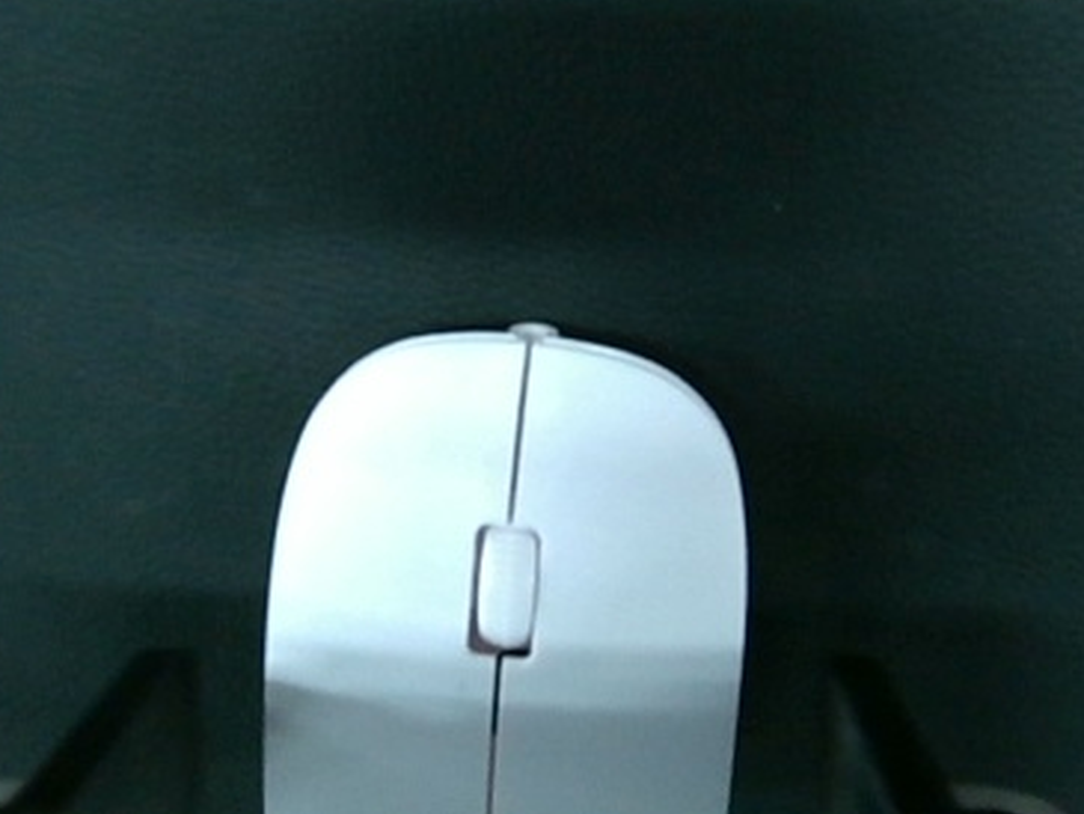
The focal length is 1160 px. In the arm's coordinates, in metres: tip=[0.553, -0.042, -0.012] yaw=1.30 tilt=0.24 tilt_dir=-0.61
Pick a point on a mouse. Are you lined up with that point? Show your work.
Mouse: at (503, 643)
Spot straight below the gripper: (510, 688)
Offset right in the picture ≈ 0.002 m
Offset up in the picture ≈ 0.018 m
Picture right, in the arm's axes = (cos(yaw), sin(yaw)) = (cos(1.30), sin(1.30)) = (0.267, 0.964)
Picture up, in the arm's axes = (-sin(yaw), cos(yaw)) = (-0.964, 0.267)
Move = offset right × picture right + offset up × picture up = 0.002 × (0.267, 0.964) + 0.018 × (-0.964, 0.267) = (-0.017, 0.007) m
Goal = tip + move = (0.553, -0.042) + (-0.017, 0.007) = (0.536, -0.035) m
Distance to move = √((-0.017)² + 0.007²) = 0.018 m
Lined up (within 0.02 m)? 0.018 < 0.02, so yes
